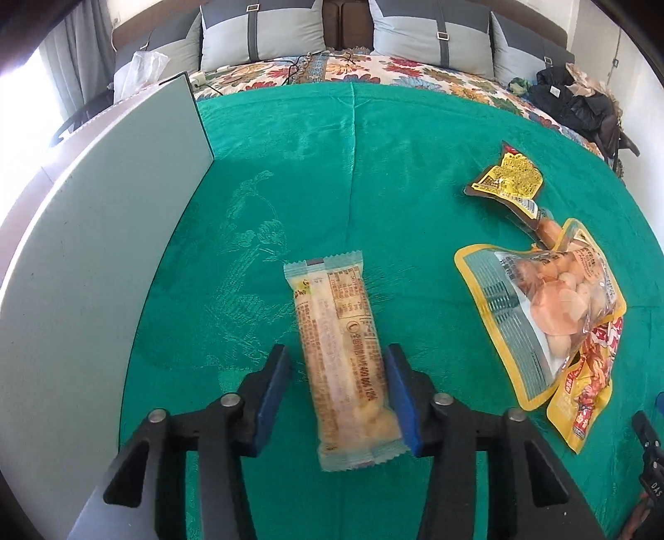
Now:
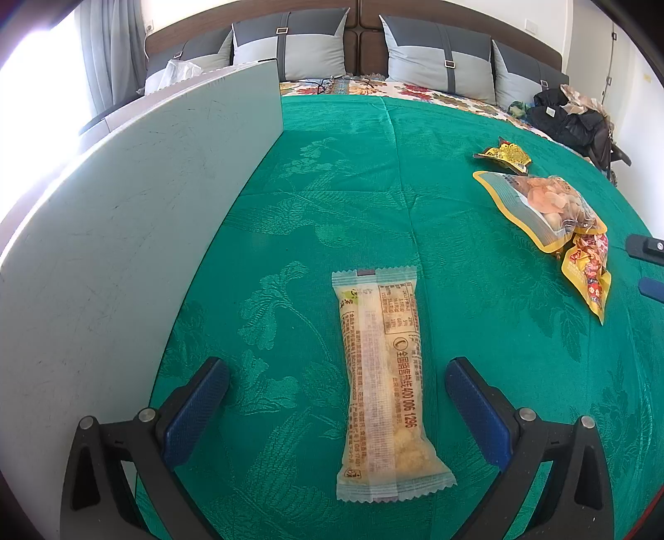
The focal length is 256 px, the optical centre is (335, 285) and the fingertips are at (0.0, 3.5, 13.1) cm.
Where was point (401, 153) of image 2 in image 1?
[358, 194]
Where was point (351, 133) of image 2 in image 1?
[295, 158]
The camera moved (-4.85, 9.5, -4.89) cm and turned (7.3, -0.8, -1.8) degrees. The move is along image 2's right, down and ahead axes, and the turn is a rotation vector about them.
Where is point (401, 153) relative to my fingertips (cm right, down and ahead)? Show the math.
In image 1: (358, 194)
Lens distortion: too large to triangulate
Estimated depth ≈ 23.3 cm
Right of the camera ≈ 6.9 cm
Down from the camera ≈ -13.7 cm
From the fingertips = (right, down, depth) − fingertips = (6.9, -13.7, 23.3) − (0.0, 3.5, 13.1) = (6.9, -17.2, 10.2) cm
Between the fingers? no
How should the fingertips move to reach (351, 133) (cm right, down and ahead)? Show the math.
In image 1: (295, 158)
Lens distortion: too large to triangulate
Estimated depth ≈ 26.5 cm
Right of the camera ≈ 1.9 cm
Down from the camera ≈ -18.1 cm
From the fingertips = (right, down, depth) − fingertips = (1.9, -18.1, 26.5) − (0.0, 3.5, 13.1) = (1.9, -21.6, 13.4) cm
Between the fingers? no
